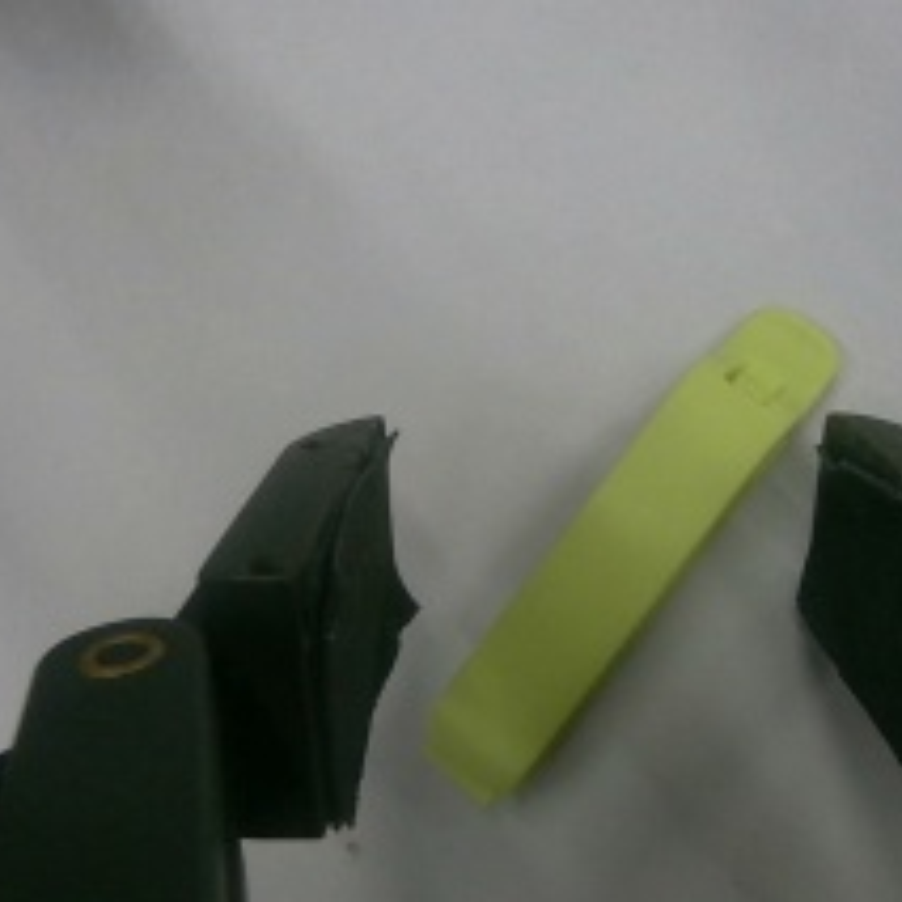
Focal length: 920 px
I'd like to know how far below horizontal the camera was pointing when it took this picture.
68 degrees
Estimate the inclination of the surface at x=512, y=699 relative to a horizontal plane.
4 degrees
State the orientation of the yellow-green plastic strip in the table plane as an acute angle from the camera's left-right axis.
51 degrees
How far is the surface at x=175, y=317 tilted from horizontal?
0 degrees
